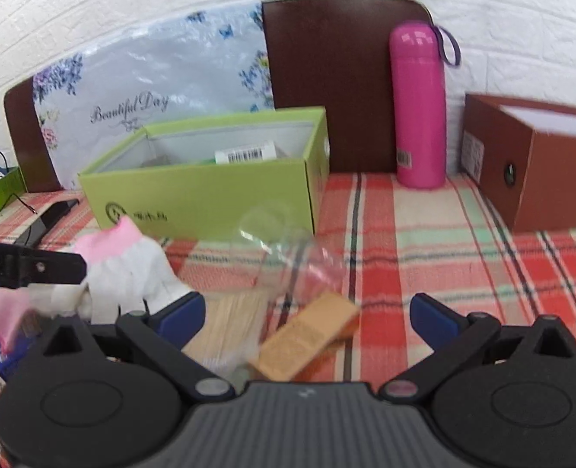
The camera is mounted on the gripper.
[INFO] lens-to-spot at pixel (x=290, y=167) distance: 262 mm
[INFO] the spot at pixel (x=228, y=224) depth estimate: 316 mm
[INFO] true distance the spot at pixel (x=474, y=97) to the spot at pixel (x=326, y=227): 249 mm
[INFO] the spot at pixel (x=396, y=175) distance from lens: 388 mm
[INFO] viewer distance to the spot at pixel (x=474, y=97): 322 mm
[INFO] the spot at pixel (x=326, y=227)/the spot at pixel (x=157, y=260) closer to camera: the spot at pixel (x=157, y=260)
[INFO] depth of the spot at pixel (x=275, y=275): 285 mm
